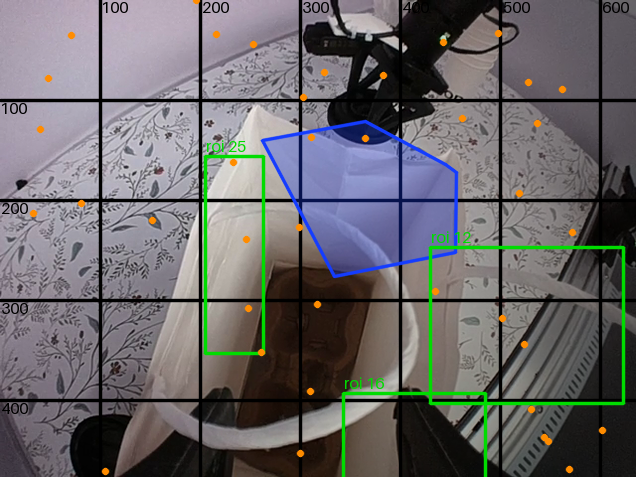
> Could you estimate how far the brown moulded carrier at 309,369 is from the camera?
320 mm from the camera.
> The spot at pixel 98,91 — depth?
It's about 479 mm away.
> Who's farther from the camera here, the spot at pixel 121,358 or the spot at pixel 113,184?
I'd go with the spot at pixel 113,184.
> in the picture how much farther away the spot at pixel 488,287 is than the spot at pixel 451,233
265 mm behind.
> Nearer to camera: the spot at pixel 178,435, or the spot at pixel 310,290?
The spot at pixel 178,435, it seems.
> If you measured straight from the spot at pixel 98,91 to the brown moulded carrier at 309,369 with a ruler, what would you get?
Looks like 562 mm.
